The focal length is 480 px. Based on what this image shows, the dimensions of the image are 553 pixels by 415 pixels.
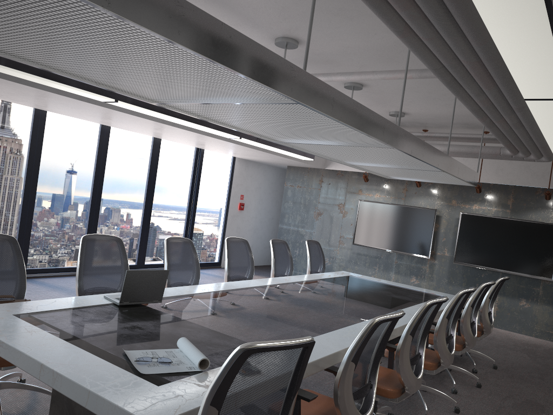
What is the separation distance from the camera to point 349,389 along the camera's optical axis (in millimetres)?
2602

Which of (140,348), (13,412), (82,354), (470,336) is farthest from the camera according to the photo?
(470,336)

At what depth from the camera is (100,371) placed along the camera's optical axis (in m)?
2.33

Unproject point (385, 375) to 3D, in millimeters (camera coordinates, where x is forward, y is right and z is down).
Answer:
(3749, 852, 1312)

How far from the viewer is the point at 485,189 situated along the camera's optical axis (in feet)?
28.6

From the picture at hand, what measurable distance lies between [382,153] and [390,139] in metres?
0.81

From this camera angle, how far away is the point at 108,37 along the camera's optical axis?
2.15 metres

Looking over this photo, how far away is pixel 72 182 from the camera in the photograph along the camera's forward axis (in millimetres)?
7794

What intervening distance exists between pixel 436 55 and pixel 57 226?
21.5ft

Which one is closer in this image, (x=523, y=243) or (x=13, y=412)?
(x=13, y=412)

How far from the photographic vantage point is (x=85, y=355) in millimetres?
2509

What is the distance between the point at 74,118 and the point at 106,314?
5.31m

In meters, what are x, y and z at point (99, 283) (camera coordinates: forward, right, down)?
(4.23, -1.57, 0.68)

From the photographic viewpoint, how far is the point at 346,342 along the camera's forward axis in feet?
11.3

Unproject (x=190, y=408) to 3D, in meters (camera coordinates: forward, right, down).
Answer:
(2.07, -0.37, 0.87)

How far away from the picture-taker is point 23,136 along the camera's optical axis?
707cm

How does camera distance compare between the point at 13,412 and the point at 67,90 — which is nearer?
the point at 13,412

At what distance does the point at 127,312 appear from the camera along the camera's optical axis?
344 centimetres

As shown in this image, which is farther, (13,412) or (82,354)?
(13,412)

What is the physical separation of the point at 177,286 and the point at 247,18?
8.94ft

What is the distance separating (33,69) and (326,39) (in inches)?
107

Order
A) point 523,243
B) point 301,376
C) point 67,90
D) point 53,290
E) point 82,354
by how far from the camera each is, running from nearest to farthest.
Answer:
point 301,376, point 82,354, point 67,90, point 53,290, point 523,243

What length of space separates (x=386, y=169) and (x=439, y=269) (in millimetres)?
3439
